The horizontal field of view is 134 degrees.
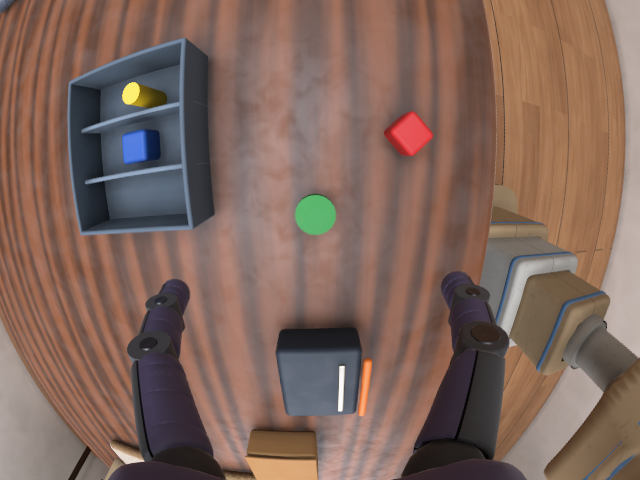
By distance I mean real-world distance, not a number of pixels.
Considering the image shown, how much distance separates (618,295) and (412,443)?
2.149 metres

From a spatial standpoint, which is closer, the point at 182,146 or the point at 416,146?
the point at 182,146

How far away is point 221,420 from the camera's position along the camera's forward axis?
1.313 ft

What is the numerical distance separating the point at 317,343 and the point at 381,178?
7.73 inches

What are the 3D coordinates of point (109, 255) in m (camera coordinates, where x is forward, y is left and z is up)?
(0.299, 0.290, -0.021)

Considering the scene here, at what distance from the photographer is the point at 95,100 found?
0.223 metres

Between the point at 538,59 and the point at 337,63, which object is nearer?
the point at 337,63

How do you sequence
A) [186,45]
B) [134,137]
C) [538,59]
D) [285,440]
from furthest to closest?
[538,59]
[285,440]
[134,137]
[186,45]

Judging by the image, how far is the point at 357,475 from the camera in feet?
1.581

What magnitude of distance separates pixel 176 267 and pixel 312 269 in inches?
6.64

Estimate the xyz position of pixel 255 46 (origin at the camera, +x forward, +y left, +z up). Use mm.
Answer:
(231, 67, 202)

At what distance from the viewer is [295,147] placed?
266mm

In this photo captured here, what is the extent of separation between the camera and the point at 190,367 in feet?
1.171

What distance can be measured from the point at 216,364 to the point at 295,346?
0.151 m

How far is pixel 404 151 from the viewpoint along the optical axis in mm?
244

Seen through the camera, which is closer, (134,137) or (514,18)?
(134,137)

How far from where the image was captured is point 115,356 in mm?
357

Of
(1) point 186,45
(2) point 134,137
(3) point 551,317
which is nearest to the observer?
(1) point 186,45

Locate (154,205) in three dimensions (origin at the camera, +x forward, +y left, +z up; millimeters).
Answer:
(277, 193, 40)

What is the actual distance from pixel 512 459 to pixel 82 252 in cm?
402.4

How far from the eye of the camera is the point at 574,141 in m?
1.003

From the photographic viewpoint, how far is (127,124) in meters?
0.240

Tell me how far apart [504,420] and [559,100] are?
258.4 cm
